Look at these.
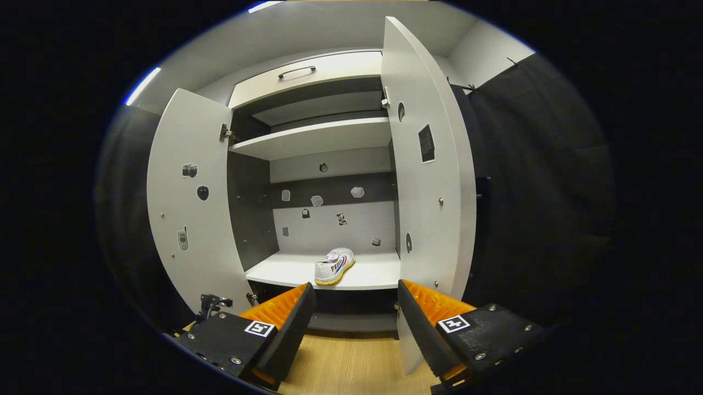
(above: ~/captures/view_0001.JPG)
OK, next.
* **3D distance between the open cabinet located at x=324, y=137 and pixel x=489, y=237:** 94.3 cm
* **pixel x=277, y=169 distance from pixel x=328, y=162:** 21.2 cm
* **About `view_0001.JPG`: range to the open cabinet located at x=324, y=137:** 44.6 cm
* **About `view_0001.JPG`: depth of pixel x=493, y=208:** 71.3 cm
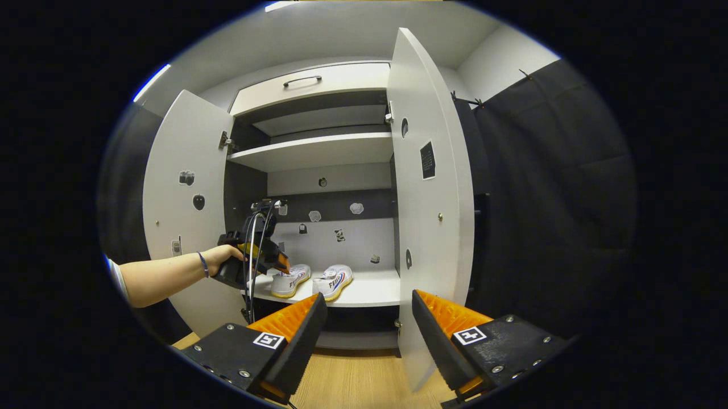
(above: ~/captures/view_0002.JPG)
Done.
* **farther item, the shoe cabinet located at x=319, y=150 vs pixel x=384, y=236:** pixel x=384, y=236
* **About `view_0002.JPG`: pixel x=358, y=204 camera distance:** 63.8 cm
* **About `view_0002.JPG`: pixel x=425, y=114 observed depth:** 16.8 cm
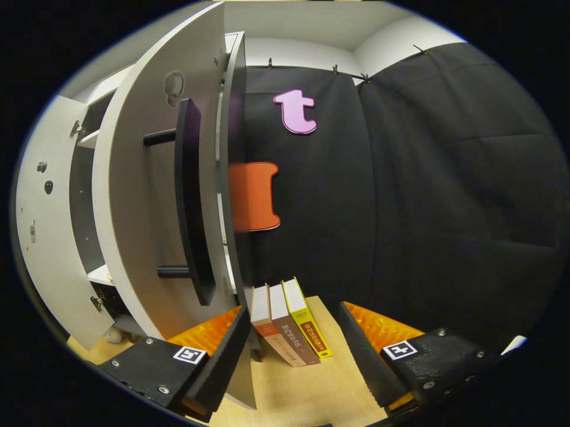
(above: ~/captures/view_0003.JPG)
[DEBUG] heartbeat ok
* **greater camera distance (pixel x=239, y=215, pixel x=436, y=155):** pixel x=436, y=155
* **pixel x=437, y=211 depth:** 55.0 cm
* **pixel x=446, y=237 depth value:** 50.9 cm
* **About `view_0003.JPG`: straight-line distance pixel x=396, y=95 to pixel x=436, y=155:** 42.6 cm
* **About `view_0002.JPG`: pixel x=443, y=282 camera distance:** 14.6 cm
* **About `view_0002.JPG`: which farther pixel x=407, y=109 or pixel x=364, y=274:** pixel x=364, y=274
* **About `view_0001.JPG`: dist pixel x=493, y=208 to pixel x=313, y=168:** 91.6 cm
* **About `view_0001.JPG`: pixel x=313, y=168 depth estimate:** 63.2 cm
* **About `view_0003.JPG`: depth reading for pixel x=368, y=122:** 83.7 cm
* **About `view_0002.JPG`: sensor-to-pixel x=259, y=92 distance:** 37.1 cm
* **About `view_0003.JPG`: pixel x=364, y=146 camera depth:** 80.3 cm
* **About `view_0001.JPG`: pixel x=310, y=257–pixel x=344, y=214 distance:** 21.6 cm
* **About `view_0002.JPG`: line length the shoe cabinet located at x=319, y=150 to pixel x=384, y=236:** 39.4 cm
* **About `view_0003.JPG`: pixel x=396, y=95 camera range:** 64.5 cm
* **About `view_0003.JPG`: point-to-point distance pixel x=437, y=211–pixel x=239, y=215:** 69.6 cm
